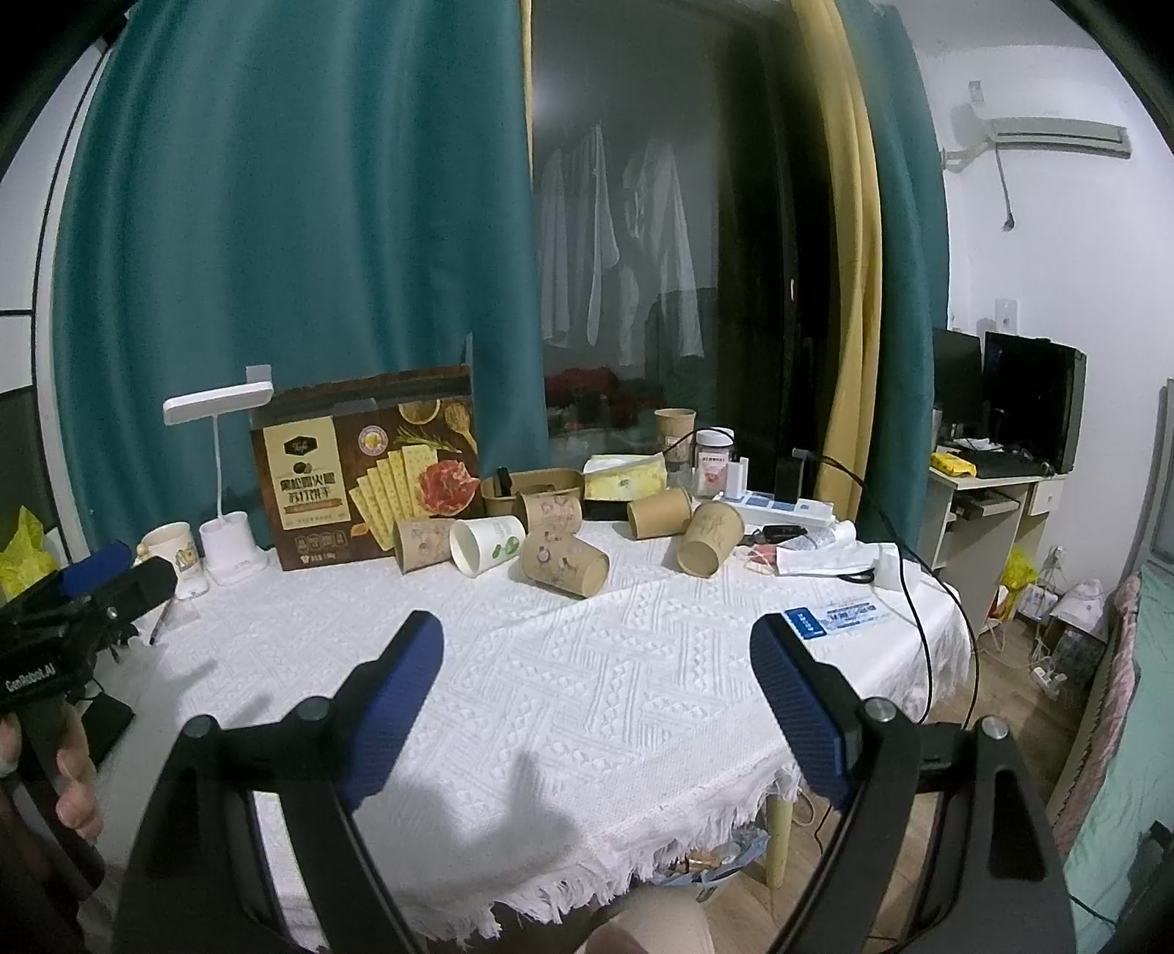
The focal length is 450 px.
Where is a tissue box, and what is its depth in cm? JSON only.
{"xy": [624, 478], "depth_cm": 68.2}
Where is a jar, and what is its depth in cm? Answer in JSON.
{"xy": [712, 456], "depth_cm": 75.0}
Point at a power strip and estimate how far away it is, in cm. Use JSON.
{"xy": [786, 508], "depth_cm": 65.4}
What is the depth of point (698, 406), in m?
1.424
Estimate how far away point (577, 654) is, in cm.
41.6
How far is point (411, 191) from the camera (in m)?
0.562
